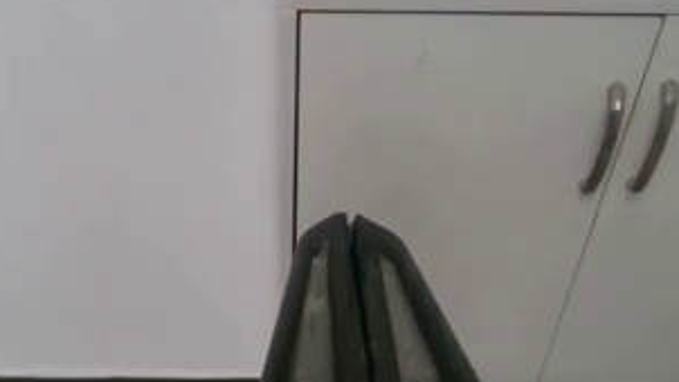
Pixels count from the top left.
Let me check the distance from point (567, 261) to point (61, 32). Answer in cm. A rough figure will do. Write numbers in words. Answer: fifty-four centimetres
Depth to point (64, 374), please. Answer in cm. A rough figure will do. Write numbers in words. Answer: one hundred five centimetres
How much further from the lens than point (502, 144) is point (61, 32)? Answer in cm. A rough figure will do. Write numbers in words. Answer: twenty-one centimetres
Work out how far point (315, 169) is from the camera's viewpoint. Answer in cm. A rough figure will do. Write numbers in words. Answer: fifty-three centimetres
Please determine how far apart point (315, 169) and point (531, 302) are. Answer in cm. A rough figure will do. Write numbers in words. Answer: twenty-four centimetres
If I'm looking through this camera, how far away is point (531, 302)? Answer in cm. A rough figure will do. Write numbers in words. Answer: sixty-four centimetres
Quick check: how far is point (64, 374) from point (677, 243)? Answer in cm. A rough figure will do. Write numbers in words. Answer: eighty-four centimetres
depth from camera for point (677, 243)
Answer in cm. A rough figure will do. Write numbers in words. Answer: sixty-two centimetres
